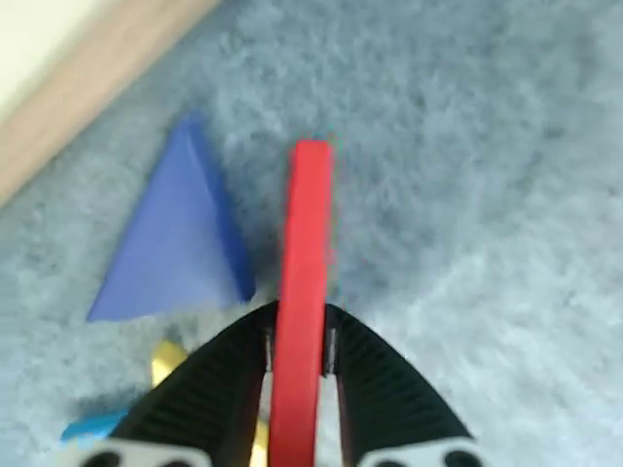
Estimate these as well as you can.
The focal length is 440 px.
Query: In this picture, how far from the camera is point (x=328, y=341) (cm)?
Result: 10.8 cm
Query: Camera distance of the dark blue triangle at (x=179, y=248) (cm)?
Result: 10.5 cm
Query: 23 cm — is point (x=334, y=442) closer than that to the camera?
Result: yes
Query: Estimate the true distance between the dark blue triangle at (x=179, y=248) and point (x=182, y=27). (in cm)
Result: 4.8 cm
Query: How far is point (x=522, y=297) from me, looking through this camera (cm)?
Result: 11.4 cm
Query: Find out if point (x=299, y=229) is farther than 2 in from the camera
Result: yes
